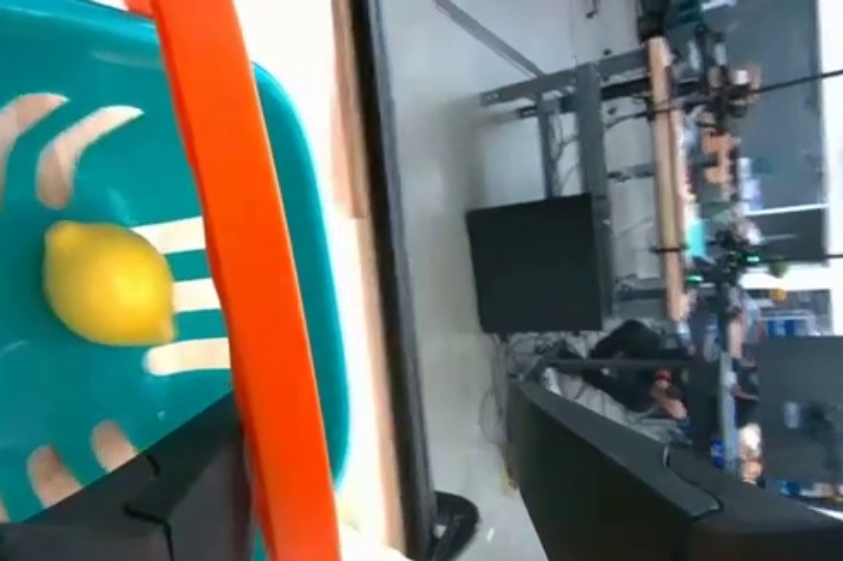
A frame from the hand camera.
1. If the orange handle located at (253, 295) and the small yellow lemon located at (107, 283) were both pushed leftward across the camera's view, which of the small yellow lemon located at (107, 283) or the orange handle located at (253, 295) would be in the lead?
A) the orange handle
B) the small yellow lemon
B)
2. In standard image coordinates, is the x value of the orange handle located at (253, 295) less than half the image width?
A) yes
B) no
A)
